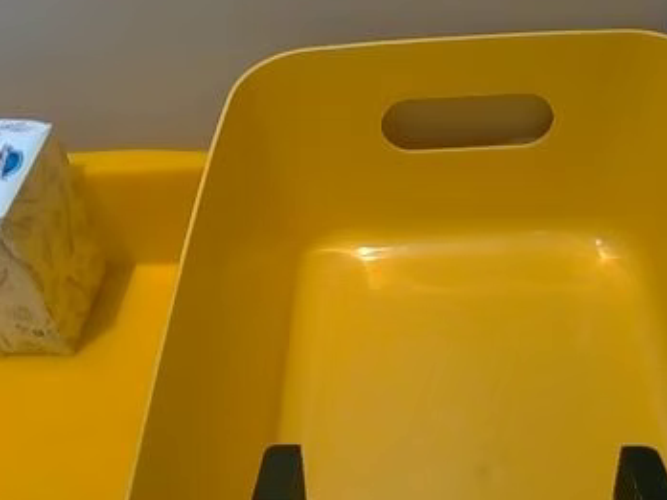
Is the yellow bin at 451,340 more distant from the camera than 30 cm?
Yep

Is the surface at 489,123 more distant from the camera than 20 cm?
Yep

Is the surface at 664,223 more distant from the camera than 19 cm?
Yep

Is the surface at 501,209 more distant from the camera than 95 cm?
Nope

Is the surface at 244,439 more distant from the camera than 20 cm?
Yep

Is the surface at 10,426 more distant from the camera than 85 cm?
Nope

